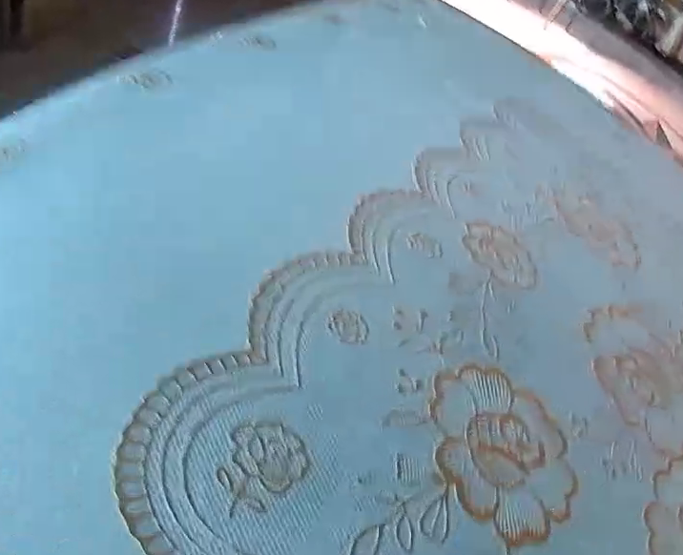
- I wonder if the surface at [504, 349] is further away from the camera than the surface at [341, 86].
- no
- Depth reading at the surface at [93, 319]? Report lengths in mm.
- Somewhere near 227 millimetres.
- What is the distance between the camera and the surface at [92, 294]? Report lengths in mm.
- It's roughly 236 millimetres from the lens.
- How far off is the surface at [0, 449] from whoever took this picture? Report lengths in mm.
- The camera is 177 millimetres from the surface at [0, 449].
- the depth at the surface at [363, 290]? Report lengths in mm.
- The depth is 291 millimetres.
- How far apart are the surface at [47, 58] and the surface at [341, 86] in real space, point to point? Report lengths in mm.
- Straight line: 1791 millimetres.
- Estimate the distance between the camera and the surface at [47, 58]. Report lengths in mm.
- Roughly 1780 millimetres.
